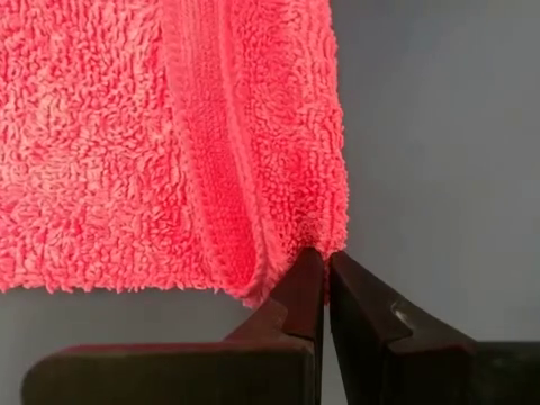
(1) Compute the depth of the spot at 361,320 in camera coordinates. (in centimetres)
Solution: 6.9
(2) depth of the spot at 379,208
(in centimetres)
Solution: 12.2
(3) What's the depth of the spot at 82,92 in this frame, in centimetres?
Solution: 11.3
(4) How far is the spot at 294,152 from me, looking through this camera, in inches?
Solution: 4.2
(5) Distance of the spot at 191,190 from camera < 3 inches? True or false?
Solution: False
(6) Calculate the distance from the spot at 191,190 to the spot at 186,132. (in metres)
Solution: 0.018
